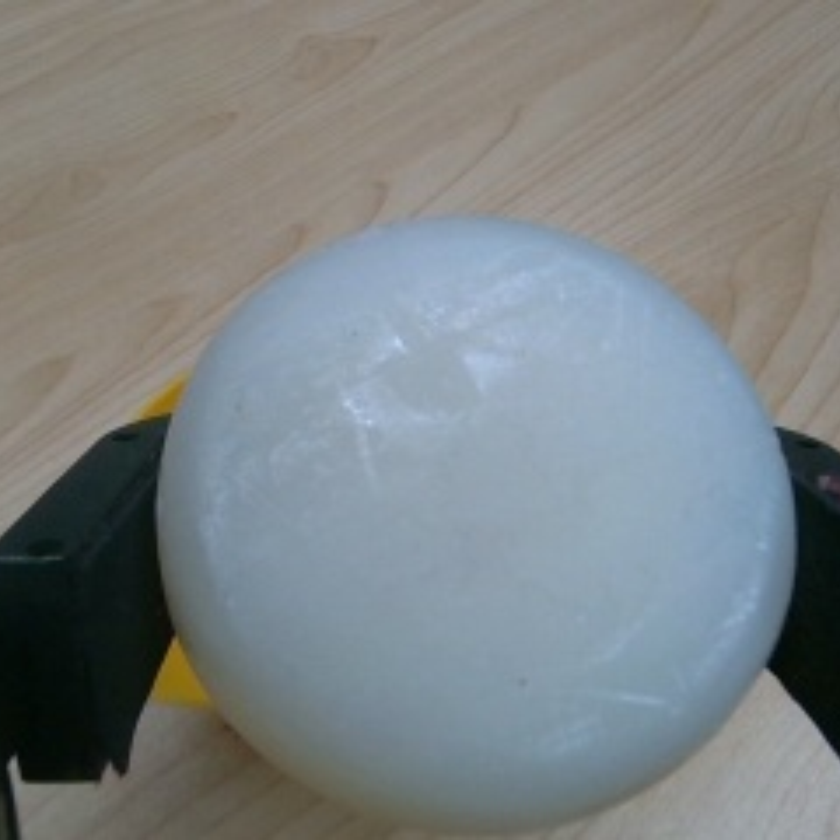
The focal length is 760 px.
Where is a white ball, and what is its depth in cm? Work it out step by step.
Location: (477, 516)
Opposite edges: (159, 523), (792, 523)
Apparent size = 792 - 159 = 633 px
True size ≈ 6.2 cm
Distance from the camera = focal length · true size / apparent size = 760 · 6.2 / 633 = 7.4 cm
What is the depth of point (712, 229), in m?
0.254
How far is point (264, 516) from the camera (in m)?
0.071
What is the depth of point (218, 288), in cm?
23.2
